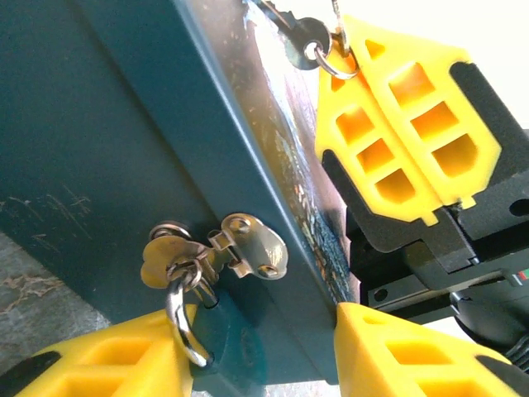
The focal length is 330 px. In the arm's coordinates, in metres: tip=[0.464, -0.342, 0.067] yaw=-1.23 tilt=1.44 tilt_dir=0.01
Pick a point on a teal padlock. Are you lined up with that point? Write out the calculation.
Teal padlock: at (235, 356)
Going straight down, the gripper lands at: (264, 319)
Gap right in the image ≈ -0.004 m
Gap up in the image ≈ -0.010 m
Image right, in the arm's axes = (cos(yaw), sin(yaw)) = (cos(-1.23), sin(-1.23)) = (0.334, -0.942)
Image up, in the arm's axes = (-sin(yaw), cos(yaw)) = (0.942, 0.334)
Move = gap right × image right + gap up × image up = -0.004 × (0.334, -0.942) + (-0.010) × (0.942, 0.334) = (-0.011, 0.000) m
Target = tip + move = (0.464, -0.342) + (-0.011, 0.000) = (0.453, -0.342) m
Length of the move = √((-0.011)² + 0.000²) = 0.011 m
Lined up (within 0.02 m)? 0.011 < 0.02, so yes
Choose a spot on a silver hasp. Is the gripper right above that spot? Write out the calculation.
Silver hasp: at (249, 248)
Going straight down, the gripper lands at: (264, 319)
Gap right in the image ≈ -0.030 m
Gap up in the image ≈ 0.003 m
Image right, in the arm's axes = (cos(yaw), sin(yaw)) = (cos(-1.23), sin(-1.23)) = (0.334, -0.942)
Image up, in the arm's axes = (-sin(yaw), cos(yaw)) = (0.942, 0.334)
Move = gap right × image right + gap up × image up = -0.030 × (0.334, -0.942) + 0.003 × (0.942, 0.334) = (-0.007, 0.029) m
Target = tip + move = (0.464, -0.342) + (-0.007, 0.029) = (0.457, -0.313) m
Length of the move = √((-0.007)² + 0.029²) = 0.030 m
Lined up (within 0.02 m)? 0.030 ≥ 0.02, so no
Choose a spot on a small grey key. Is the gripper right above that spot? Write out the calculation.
Small grey key: at (304, 41)
Going straight down, the gripper lands at: (264, 319)
Gap right in the image ≈ -0.046 m (measured in the arm's xy plane; from this camera angle, the point appears right of the landing spot)
Gap up in the image ≈ 0.059 m
Image right, in the arm's axes = (cos(yaw), sin(yaw)) = (cos(-1.23), sin(-1.23)) = (0.334, -0.942)
Image up, in the arm's axes = (-sin(yaw), cos(yaw)) = (0.942, 0.334)
Move = gap right × image right + gap up × image up = -0.046 × (0.334, -0.942) + 0.059 × (0.942, 0.334) = (0.040, 0.063) m
Target = tip + move = (0.464, -0.342) + (0.040, 0.063) = (0.504, -0.279) m
Length of the move = √(0.040² + 0.063²) = 0.075 m
Lined up (within 0.02 m)? 0.075 ≥ 0.02, so no
